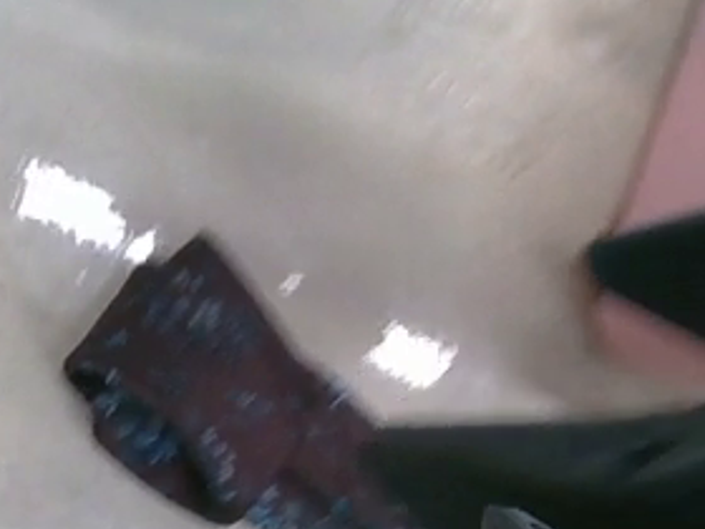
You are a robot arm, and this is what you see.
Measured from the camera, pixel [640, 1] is 368 millimeters away.
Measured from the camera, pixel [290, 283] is 308 millimeters away.
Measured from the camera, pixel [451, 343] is 332 millimeters away.
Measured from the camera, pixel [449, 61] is 333 millimeters away.
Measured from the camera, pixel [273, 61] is 307 millimeters away.
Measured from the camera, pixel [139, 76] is 289 millimeters away.
